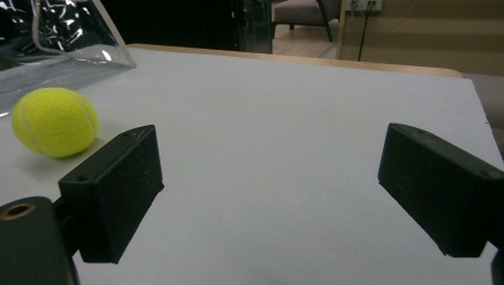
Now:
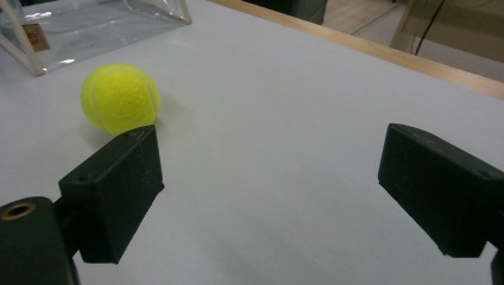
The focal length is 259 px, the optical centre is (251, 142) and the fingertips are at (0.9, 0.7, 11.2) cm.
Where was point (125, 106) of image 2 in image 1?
[57, 120]
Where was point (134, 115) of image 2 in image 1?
[69, 129]
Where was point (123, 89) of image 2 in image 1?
[54, 105]
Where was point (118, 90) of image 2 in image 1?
[49, 106]
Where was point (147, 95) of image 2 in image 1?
[82, 110]
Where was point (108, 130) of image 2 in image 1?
[43, 148]
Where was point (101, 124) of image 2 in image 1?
[34, 142]
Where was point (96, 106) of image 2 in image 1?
[27, 125]
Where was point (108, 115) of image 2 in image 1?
[40, 131]
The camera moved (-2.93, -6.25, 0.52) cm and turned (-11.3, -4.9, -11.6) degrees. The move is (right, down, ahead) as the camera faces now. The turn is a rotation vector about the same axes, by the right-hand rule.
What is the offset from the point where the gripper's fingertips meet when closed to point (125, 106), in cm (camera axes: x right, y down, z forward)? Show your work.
Same point in image 1: (57, 120)
Lens distortion: small
Corrected for the turn = (57, 120) rotated by (11.3, 4.9, 11.6) degrees = (94, 33)
Shift in y = 33 - 106 = -73 px
Pixels from centre = 33 - 142 = -109 px
Depth = (focal length · move down - pixels from centre · move ahead) / shift = (259 · (-6.25) - (-109) · 0.52) / (-73) = (-1618.75 - (-56.68)) / (-73) = -1562.07 / (-73) = 21.4 cm
Right of the camera = (x - centre x) · depth / focal length = (125 - 251) · 21.4 / 259 = -10.4 cm
Down from the camera = (y - centre y) · depth / focal length = (106 - 142) · 21.4 / 259 = -3.0 cm
From the fingertips = (right, down, depth) - fingertips = (-10.4, -3.0, 21.4) - (0.9, 0.7, 11.2) = (-11.3, -3.7, 10.2) cm
Between the fingers? no
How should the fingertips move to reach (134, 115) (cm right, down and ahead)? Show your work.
Same point in image 1: (69, 129)
Lens distortion: small
Corrected for the turn = (69, 129) rotated by (11.3, 4.9, 11.6) degrees = (105, 45)
Shift in y = 45 - 115 = -70 px
Pixels from centre = 45 - 142 = -97 px
Depth = (focal length · move down - pixels from centre · move ahead) / shift = (259 · (-6.25) - (-97) · 0.52) / (-70) = (-1618.75 - (-50.44)) / (-70) = -1568.31 / (-70) = 22.4 cm
Right of the camera = (x - centre x) · depth / focal length = (134 - 251) · 22.4 / 259 = -10.1 cm
Down from the camera = (y - centre y) · depth / focal length = (115 - 142) · 22.4 / 259 = -2.3 cm
From the fingertips = (right, down, depth) - fingertips = (-10.1, -2.3, 22.4) - (0.9, 0.7, 11.2) = (-11.0, -3.0, 11.2) cm
Between the fingers? no
